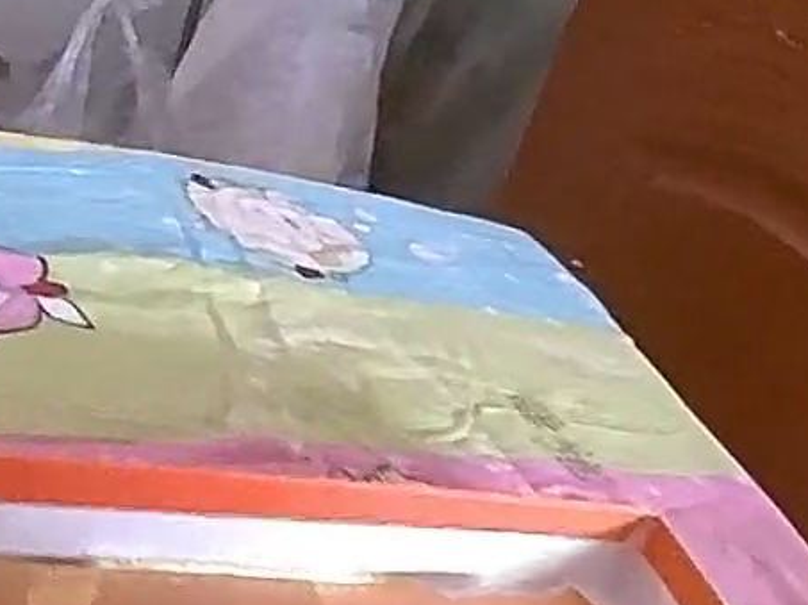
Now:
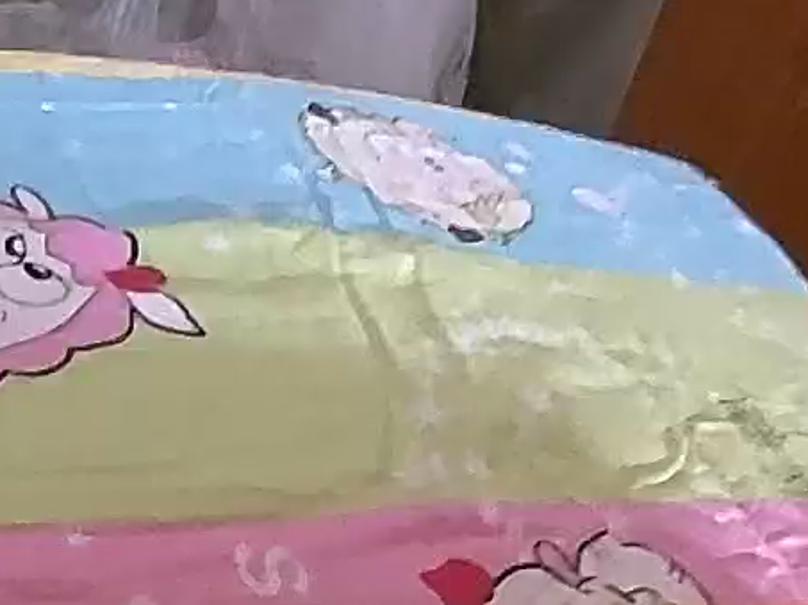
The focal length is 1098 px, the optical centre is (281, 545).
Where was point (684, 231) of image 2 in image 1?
[503, 278]
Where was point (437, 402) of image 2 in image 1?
[266, 377]
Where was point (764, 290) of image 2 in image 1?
[567, 322]
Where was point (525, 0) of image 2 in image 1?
[423, 105]
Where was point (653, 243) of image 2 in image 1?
[473, 285]
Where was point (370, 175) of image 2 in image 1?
[236, 227]
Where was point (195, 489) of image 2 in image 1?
[76, 420]
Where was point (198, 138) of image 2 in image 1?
[99, 195]
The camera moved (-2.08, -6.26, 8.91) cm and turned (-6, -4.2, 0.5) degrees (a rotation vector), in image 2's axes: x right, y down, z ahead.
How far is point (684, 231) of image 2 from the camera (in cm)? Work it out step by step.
In image 1: (503, 278)
Lens distortion: too large to triangulate
Estimated depth ≈ 45.0 cm
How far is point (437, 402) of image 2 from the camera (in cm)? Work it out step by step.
In image 1: (266, 377)
Lens distortion: small
Corrected for the turn = (266, 377) rotated by (6, 4.2, -0.5) degrees = (345, 256)
Parallax in y = 256 - 402 = -146 px
Pixels from centre = 256 - 545 = -289 px
Depth = (focal length × move down - pixels from centre × move ahead) / parallax = (1098 × (-6.26) - (-289) × 8.91) / (-146) = (-6873.48 - (-2574.99)) / (-146) = -4298.49 / (-146) = 29.4 cm
